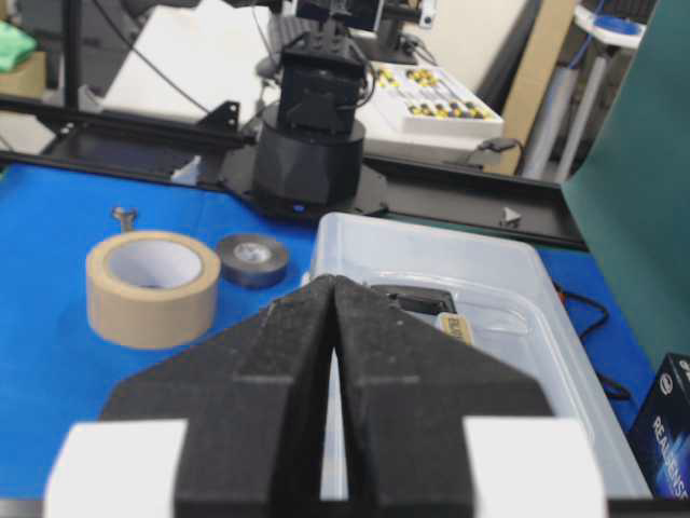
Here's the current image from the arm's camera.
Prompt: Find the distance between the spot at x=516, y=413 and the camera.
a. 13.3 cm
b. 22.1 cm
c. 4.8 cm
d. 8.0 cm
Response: d

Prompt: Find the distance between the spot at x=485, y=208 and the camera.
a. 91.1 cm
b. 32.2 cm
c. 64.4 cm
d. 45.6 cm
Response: a

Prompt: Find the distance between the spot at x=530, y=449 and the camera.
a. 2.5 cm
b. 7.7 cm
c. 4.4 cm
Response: b

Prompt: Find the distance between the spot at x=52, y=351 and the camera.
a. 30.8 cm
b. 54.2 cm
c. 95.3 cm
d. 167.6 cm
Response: b

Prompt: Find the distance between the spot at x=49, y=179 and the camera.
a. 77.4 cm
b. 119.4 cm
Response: a

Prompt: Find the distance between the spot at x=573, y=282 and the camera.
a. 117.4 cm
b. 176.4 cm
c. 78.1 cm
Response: c

